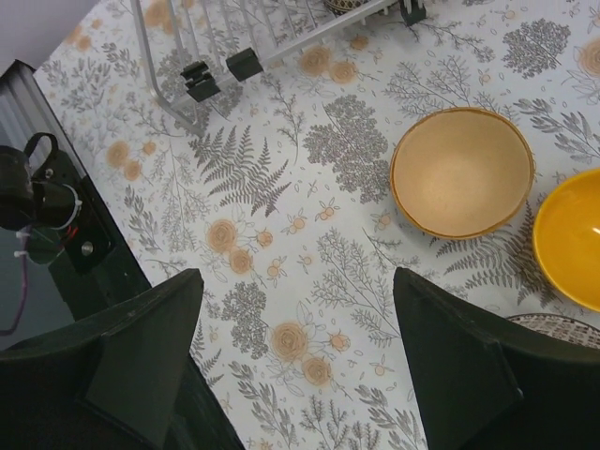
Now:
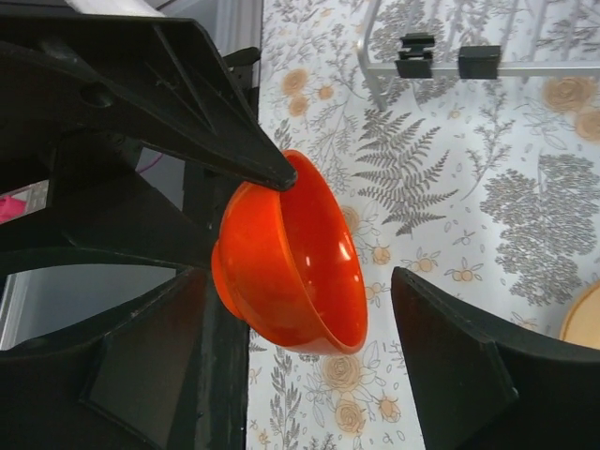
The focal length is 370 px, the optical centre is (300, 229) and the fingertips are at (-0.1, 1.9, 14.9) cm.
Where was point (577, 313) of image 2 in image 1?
[397, 190]
